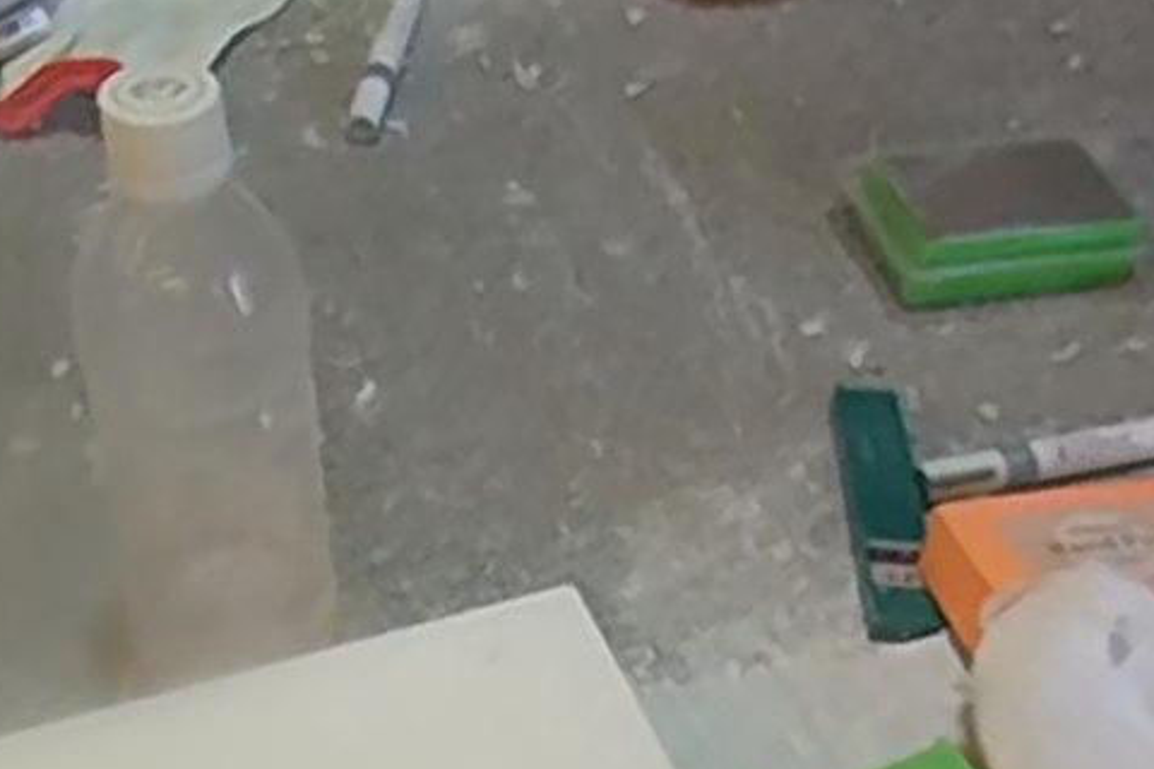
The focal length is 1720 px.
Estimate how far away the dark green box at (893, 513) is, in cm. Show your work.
Edges: (867, 386), (908, 641)
Physical size ≈ 9.0 cm
Size in pixels = √((908 - 867)² + (641 - 386)²) = 258 px
Depth = focal length · physical size / size in pixels = 1720 · 9.0 / 258 = 60.0 cm
